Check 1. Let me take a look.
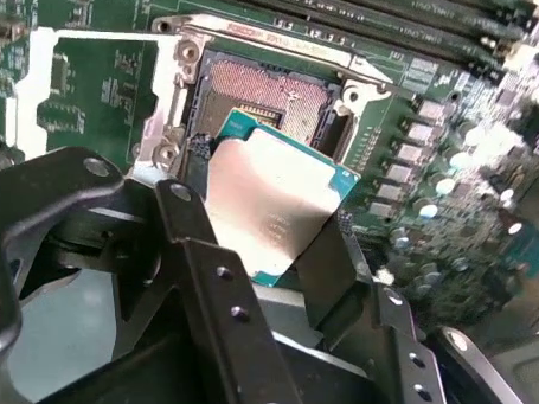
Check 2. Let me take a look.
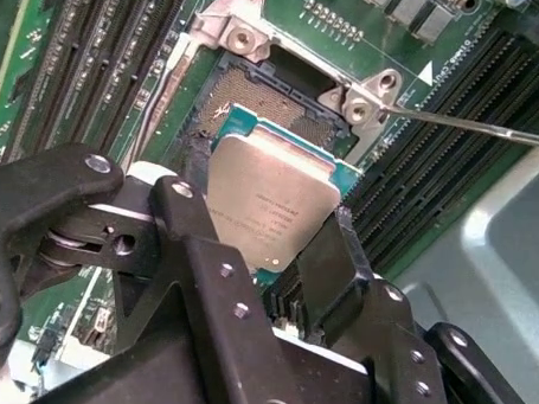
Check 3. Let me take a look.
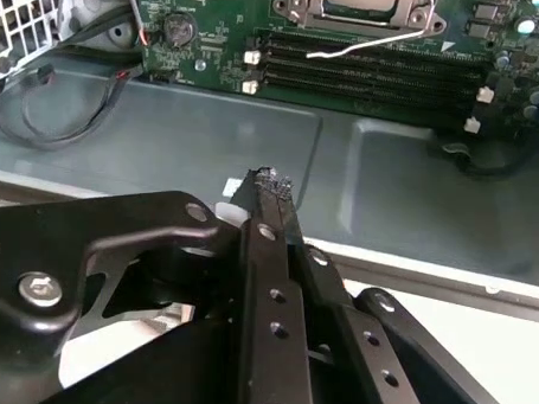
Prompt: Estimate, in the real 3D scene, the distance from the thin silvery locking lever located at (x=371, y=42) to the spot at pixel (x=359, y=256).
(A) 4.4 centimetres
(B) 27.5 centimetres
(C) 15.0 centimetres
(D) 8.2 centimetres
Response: C

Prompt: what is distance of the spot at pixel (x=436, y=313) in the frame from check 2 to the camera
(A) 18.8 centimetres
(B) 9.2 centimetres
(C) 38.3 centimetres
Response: A

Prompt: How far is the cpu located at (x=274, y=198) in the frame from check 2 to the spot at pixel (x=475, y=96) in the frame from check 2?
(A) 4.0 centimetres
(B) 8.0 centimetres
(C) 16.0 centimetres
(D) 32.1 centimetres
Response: B

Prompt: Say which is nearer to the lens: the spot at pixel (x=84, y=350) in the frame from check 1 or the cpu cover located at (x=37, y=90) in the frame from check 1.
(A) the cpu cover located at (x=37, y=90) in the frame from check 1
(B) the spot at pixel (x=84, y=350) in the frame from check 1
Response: A

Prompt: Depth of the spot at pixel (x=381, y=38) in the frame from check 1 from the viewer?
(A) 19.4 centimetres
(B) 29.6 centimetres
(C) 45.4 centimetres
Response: A

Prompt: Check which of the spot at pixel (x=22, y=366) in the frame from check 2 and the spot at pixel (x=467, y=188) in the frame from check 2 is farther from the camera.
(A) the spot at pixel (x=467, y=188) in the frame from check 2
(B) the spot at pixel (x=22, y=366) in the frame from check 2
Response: B

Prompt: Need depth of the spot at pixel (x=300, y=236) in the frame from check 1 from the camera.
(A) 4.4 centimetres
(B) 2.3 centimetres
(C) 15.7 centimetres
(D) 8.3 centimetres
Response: C

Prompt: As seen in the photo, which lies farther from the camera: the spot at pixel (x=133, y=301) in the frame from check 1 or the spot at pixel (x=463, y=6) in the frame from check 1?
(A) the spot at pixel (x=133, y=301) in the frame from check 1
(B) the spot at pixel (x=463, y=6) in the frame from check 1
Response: B

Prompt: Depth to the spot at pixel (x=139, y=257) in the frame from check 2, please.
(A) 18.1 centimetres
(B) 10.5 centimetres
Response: B

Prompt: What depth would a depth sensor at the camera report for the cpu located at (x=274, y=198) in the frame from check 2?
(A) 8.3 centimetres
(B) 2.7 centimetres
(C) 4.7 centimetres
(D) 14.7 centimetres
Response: D

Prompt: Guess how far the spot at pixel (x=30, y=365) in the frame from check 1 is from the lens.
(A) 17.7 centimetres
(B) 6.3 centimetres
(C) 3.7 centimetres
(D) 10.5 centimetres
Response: A

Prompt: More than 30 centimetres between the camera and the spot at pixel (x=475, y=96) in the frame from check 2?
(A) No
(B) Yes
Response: A

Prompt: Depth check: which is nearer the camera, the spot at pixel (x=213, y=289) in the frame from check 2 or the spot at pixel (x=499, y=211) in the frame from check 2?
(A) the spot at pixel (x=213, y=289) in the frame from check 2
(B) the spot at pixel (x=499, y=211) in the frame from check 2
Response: A

